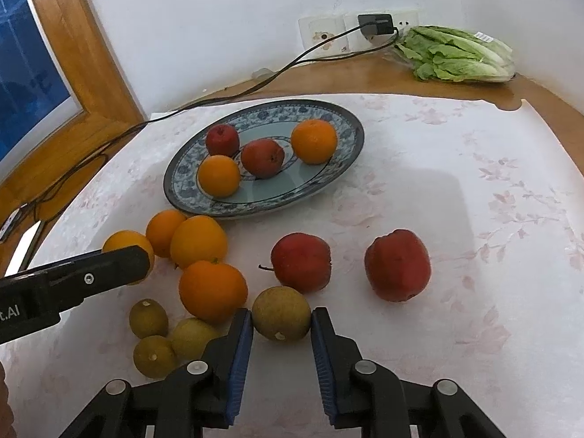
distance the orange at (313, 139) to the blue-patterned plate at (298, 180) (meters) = 0.033
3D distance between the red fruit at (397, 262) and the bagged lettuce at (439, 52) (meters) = 0.385
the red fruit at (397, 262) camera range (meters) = 0.113
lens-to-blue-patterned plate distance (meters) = 0.196
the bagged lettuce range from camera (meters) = 0.281
